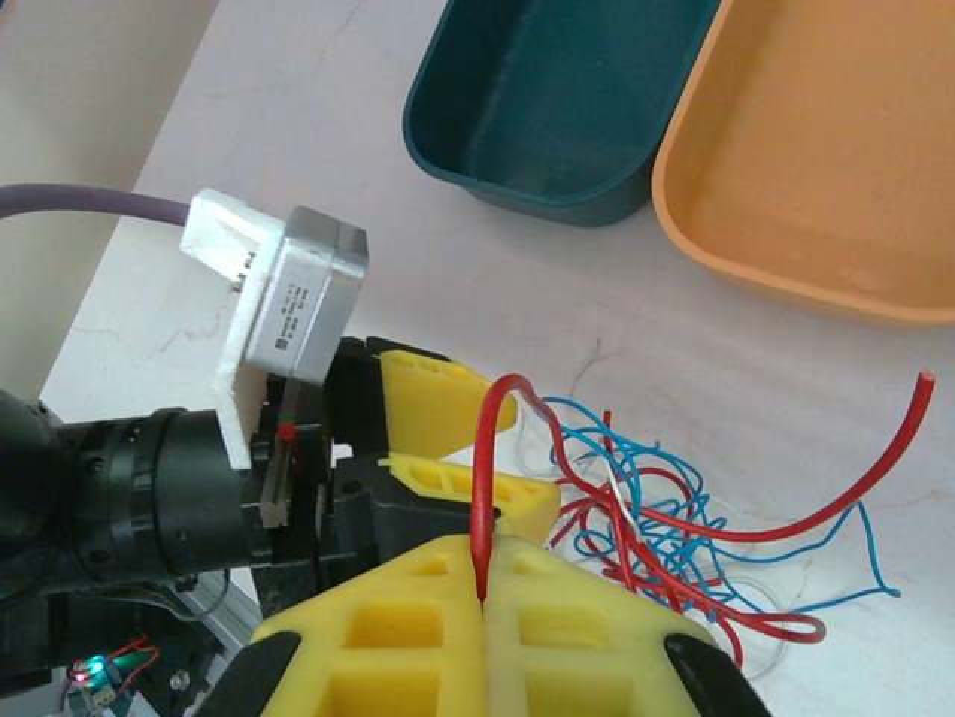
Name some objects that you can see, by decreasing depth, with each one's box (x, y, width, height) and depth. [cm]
- dark green plastic bin: [404, 0, 314, 226]; 38.6 cm
- orange plastic bin: [654, 0, 301, 324]; 31.2 cm
- blue wire: [543, 397, 358, 215]; 30.3 cm

